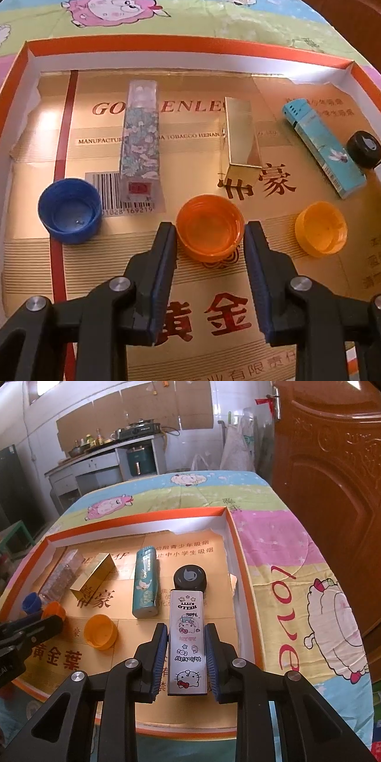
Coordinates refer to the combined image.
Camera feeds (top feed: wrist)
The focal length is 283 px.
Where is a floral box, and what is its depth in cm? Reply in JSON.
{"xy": [141, 149], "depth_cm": 13.6}
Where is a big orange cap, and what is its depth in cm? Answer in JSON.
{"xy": [211, 225], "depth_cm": 12.5}
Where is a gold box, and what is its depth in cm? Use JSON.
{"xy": [242, 142], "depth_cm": 15.5}
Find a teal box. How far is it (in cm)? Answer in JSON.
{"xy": [322, 153], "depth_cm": 17.8}
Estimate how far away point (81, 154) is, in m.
0.150
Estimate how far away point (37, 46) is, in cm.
16.6
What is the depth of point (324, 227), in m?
0.146
